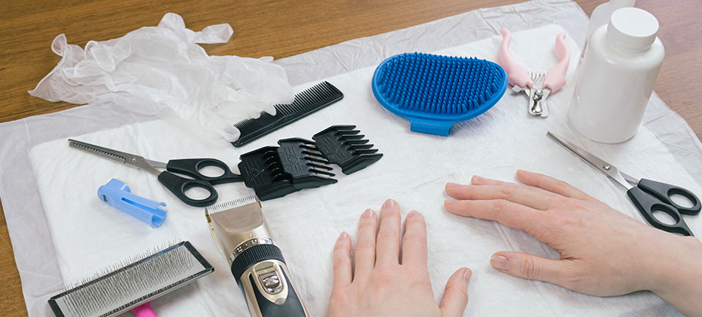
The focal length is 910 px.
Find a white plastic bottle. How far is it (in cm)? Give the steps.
Position in the image: (617, 77)
Opposite edges: (595, 140), (640, 9)
Size in the image = √((640 − 595)² + (140 − 9)²) = 139 px
Actual size ≈ 12.2 cm
Distance from the camera = focal length × actual size / size in the image = 910 × 12.2 / 139 = 79.9 cm
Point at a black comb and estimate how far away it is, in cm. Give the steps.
Position in the image: (287, 112)
Opposite edges: (232, 142), (337, 89)
Size in the image = √((337 − 232)² + (142 − 89)²) = 118 px
Actual size ≈ 11.6 cm
Distance from the camera = focal length × actual size / size in the image = 910 × 11.6 / 118 = 89.5 cm
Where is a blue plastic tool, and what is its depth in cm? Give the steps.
Position in the image: (437, 89)
Opposite edges: (372, 87), (505, 89)
Size in the image = √((505 − 372)² + (89 − 87)²) = 133 px
Actual size ≈ 12.7 cm
Distance from the camera = focal length × actual size / size in the image = 910 × 12.7 / 133 = 86.9 cm
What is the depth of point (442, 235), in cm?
78.5
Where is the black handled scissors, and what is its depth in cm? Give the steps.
Position in the image: (169, 172)
Opposite edges: (69, 145), (243, 180)
Size in the image = √((243 − 69)² + (180 − 145)²) = 177 px
Actual size ≈ 16.1 cm
Distance from the camera = focal length × actual size / size in the image = 910 × 16.1 / 177 = 82.8 cm
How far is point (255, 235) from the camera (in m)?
0.740
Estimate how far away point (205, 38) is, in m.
0.973
